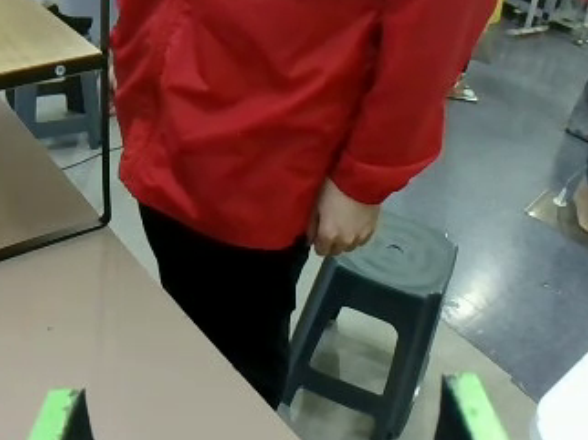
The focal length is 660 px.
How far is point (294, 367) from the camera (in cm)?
134.9
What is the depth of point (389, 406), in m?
1.33
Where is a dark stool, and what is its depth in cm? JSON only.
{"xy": [393, 282], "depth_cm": 124.7}
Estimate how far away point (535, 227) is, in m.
2.20
